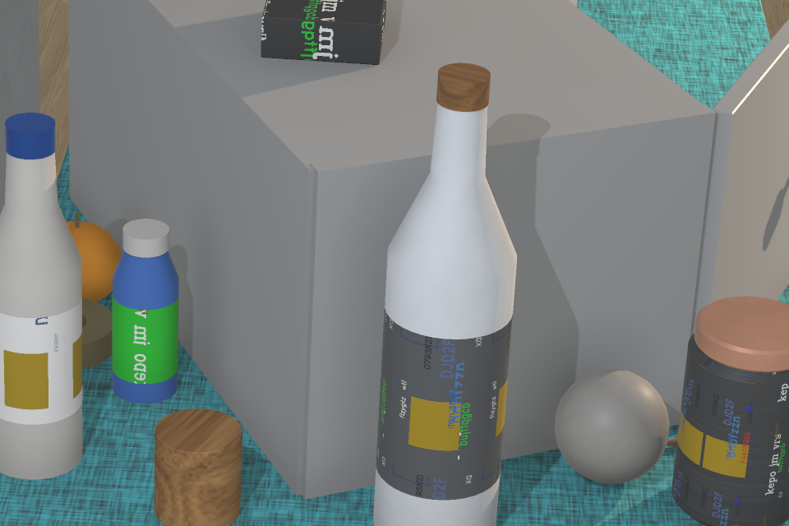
1. depth of the surface at x=324, y=277
(in meters) Roughly is fine.
1.6
2. depth of the surface at x=140, y=493
(in meters) Roughly is fine.
1.7
3. depth of the ball located at x=611, y=426
(in meters) Roughly is fine.
1.7
4. depth of the surface at x=287, y=417
(in meters) Roughly is fine.
1.7
5. depth of the bottle located at x=38, y=311
(in meters) Roughly is fine.
1.6
6. depth of the surface at x=576, y=62
(in meters) Roughly is fine.
1.7
7. I'd like to know the distance between the bottle located at x=38, y=311 and the ball located at x=611, y=426. (in meters) Roughly is fine.
0.4
